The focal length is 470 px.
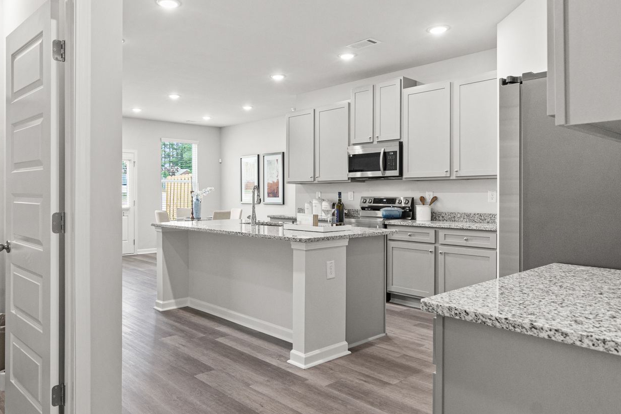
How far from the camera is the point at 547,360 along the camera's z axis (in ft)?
3.16

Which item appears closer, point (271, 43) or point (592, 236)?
point (592, 236)

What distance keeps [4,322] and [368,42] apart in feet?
13.0

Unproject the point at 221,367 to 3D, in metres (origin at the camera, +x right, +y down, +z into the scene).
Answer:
(-0.61, 1.09, 3.14)

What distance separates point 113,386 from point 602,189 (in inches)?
79.3

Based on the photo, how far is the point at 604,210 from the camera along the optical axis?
1711 mm

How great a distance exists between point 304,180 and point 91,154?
488 cm

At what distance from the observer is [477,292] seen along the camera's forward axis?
1238 millimetres

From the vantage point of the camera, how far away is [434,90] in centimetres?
516

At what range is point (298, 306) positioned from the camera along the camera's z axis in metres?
3.24

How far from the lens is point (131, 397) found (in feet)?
8.65

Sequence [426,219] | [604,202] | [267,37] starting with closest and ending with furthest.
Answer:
[604,202]
[267,37]
[426,219]

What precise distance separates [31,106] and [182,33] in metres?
2.69

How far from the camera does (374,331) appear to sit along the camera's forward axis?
12.7 feet

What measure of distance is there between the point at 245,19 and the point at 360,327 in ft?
9.07

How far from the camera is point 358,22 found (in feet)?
13.7

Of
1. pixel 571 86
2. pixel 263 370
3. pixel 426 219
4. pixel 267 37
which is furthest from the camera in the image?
pixel 426 219

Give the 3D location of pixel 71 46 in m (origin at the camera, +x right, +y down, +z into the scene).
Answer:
(-0.94, -0.63, 1.74)

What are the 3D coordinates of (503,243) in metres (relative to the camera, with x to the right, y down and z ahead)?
(0.80, 0.15, 2.06)

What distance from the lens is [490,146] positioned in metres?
4.76

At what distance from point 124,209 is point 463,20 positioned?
7.07m

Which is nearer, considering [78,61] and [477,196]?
[78,61]

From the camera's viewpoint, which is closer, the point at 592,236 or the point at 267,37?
the point at 592,236
